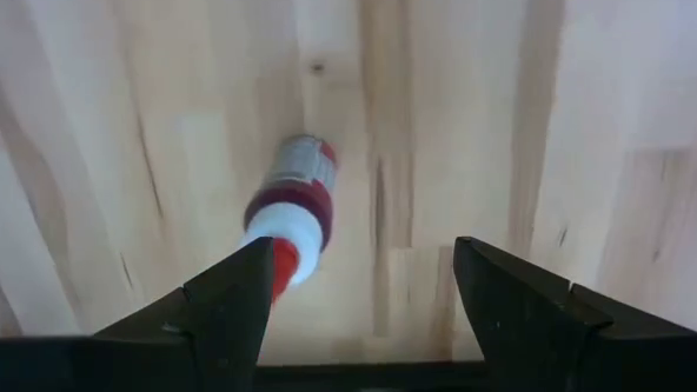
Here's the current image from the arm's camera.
camera range to the spot at pixel (293, 337)	27.0 cm.
the spot at pixel (13, 53) to the spot at pixel (296, 323) dist	22.8 cm.
viewer distance to the spot at pixel (94, 250)	24.5 cm.
the spot at pixel (53, 364) camera depth	3.4 cm.
